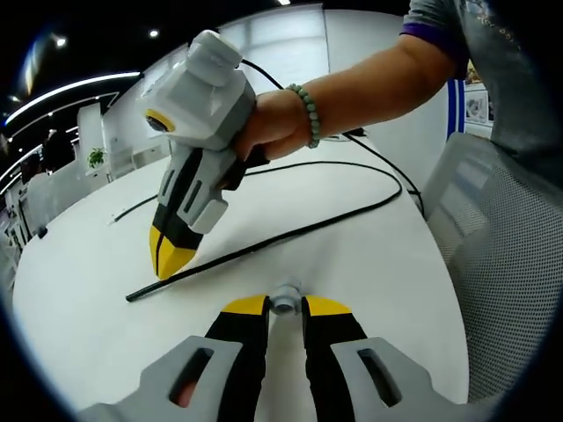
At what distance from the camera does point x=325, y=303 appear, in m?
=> around 0.094m
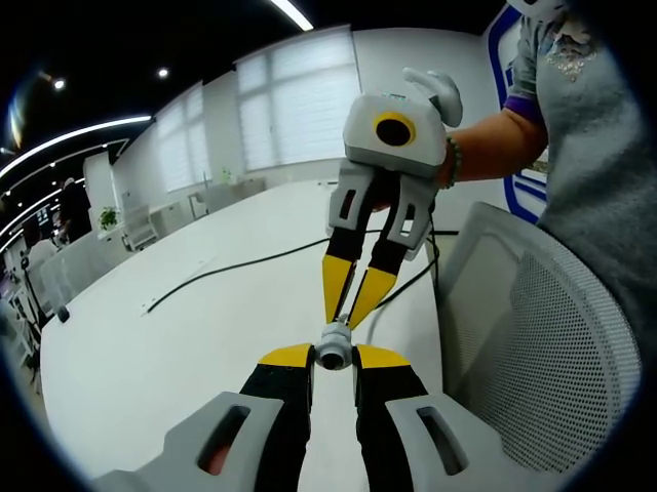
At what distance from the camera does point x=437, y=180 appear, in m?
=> around 0.161m
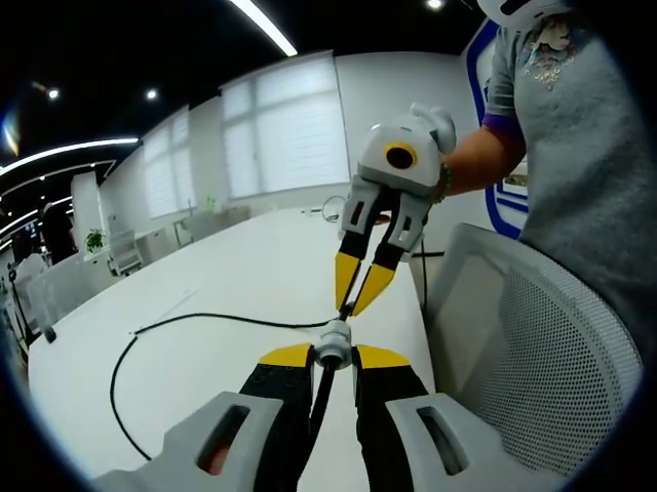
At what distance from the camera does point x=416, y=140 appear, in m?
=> around 0.151m
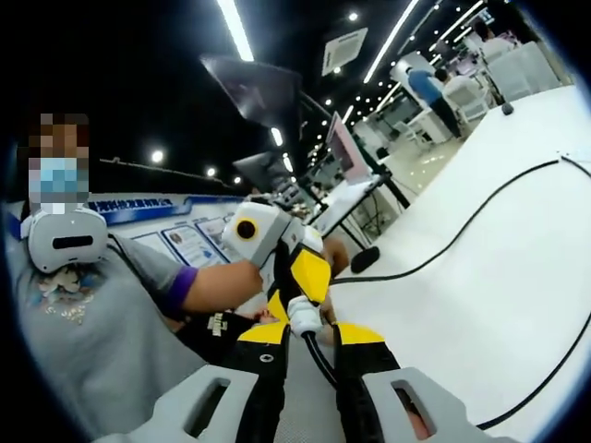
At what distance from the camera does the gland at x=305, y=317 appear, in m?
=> around 0.114m
